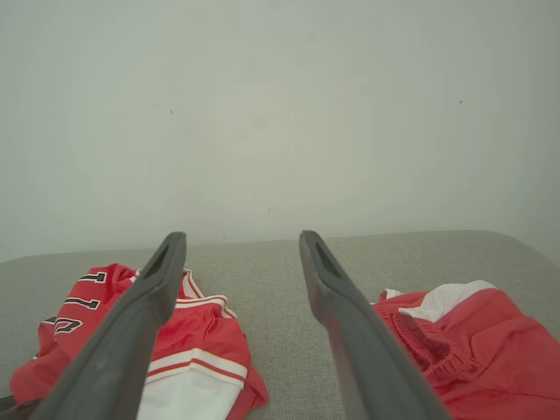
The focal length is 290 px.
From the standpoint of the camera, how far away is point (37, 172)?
25.17 inches

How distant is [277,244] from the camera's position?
0.52 m

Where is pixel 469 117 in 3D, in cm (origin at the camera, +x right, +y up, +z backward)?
(35.8, 17.6, -57.0)

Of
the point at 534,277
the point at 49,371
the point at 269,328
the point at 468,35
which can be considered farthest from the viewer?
the point at 468,35

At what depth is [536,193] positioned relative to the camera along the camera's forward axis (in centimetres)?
62.6

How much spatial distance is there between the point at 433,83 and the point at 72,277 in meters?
0.73

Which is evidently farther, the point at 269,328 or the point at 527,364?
the point at 269,328

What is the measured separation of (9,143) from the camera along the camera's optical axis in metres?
0.61

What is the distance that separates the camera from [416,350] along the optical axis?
0.887 feet

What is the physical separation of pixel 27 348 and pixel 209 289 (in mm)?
236

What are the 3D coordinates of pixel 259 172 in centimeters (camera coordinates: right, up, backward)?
(-4.5, 8.1, -62.4)

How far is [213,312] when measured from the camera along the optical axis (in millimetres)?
284

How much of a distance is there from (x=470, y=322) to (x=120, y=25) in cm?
70.9

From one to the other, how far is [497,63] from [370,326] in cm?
65.7

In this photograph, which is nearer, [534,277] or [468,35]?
[534,277]

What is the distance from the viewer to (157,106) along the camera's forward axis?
0.57 meters

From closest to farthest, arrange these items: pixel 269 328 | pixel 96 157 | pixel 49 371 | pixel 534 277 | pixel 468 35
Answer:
pixel 49 371
pixel 269 328
pixel 534 277
pixel 468 35
pixel 96 157

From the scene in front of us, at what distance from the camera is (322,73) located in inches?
21.38

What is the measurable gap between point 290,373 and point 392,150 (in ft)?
1.55

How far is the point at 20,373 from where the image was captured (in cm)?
24.9

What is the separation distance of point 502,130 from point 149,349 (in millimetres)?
710

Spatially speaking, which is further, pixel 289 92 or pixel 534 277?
pixel 289 92

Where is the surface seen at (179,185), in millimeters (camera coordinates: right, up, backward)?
(-231, 56, -643)
